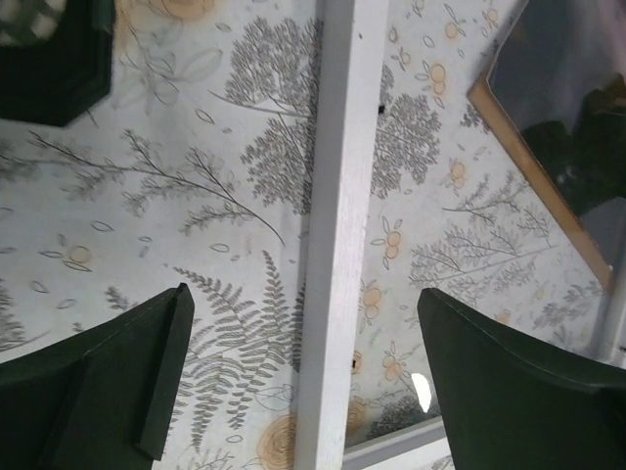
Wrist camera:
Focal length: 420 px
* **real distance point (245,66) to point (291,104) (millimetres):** 28
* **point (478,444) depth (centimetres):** 9.4
